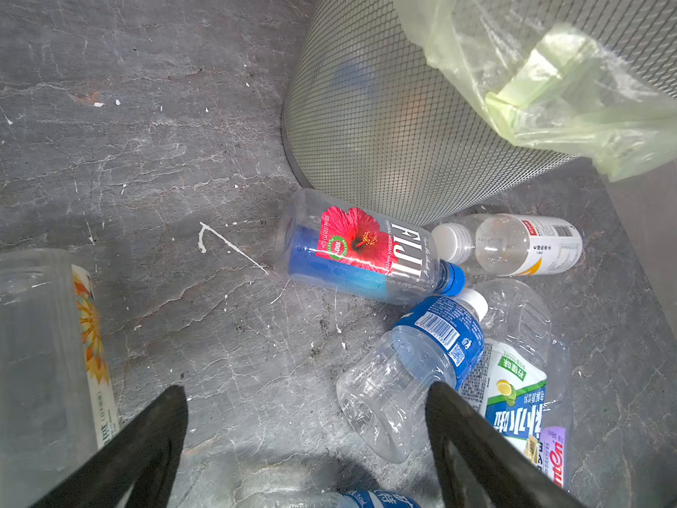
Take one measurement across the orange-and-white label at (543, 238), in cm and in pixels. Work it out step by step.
True size ≈ 6.0 cm
Edges: (542, 217), (545, 274)
Size in the image = √((545 − 542)² + (274 − 217)²) = 57 px
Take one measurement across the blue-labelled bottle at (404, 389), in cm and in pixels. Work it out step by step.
True size ≈ 15.5 cm
Edges: (358, 434), (487, 309)
Size in the image = √((487 − 358)² + (434 − 309)²) = 180 px
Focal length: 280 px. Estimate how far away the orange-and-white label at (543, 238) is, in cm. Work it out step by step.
Distance = focal length × true size ÷ size in the image = 280 × 6.0 ÷ 57 = 29.5 cm
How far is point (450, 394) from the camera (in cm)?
8.4
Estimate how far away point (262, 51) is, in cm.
32.4
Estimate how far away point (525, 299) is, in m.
0.267
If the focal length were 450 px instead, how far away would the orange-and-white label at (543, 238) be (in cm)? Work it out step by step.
Distance = focal length × true size ÷ size in the image = 450 × 6.0 ÷ 57 = 47.4 cm
